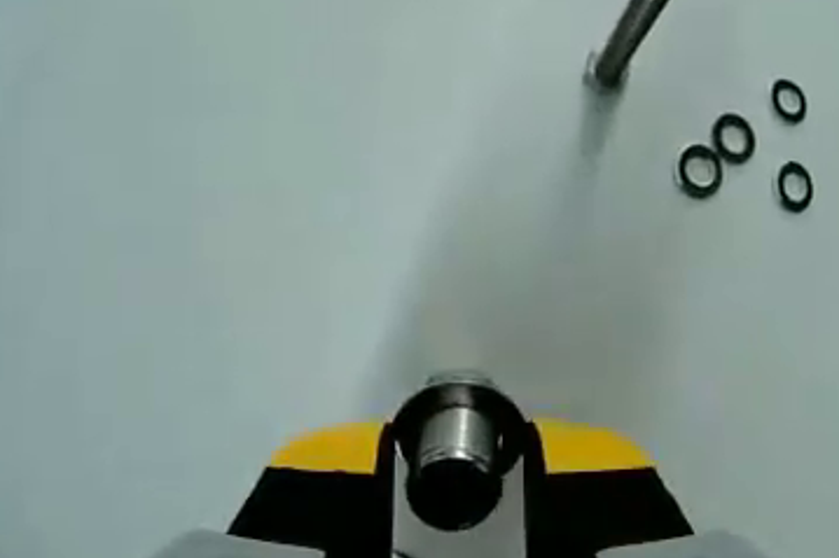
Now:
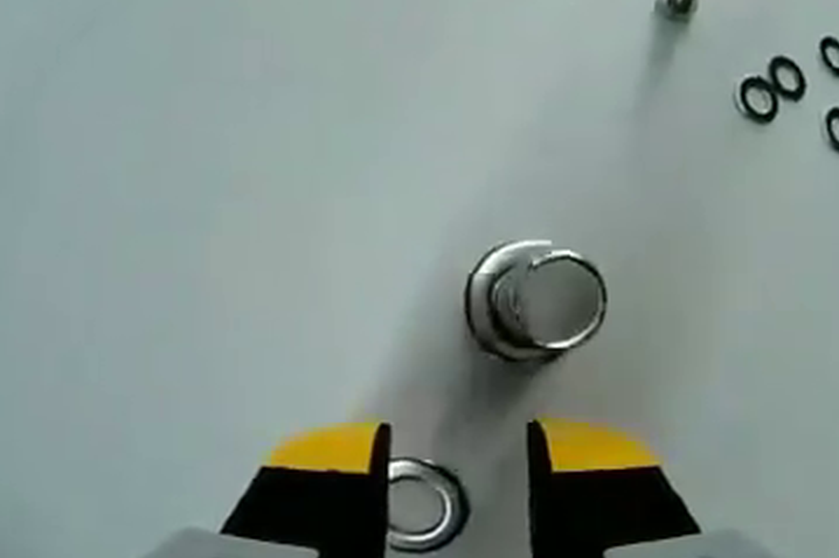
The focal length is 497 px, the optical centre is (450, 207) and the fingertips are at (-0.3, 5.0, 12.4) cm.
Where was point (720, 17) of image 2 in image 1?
[655, 78]
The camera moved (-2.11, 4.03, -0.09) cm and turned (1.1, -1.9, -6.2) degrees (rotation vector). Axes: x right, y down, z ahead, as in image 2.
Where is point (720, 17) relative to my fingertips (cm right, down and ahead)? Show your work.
Match in image 1: (655, 78)
Lens distortion: too large to triangulate
Depth ~ 16.6 cm
Right of the camera ~ 10.8 cm
Down from the camera ~ -7.6 cm
From the fingertips = (right, down, depth) - fingertips = (10.8, -7.6, 16.6) - (-0.3, 5.0, 12.4) = (11.1, -12.6, 4.2) cm
Between the fingers? no
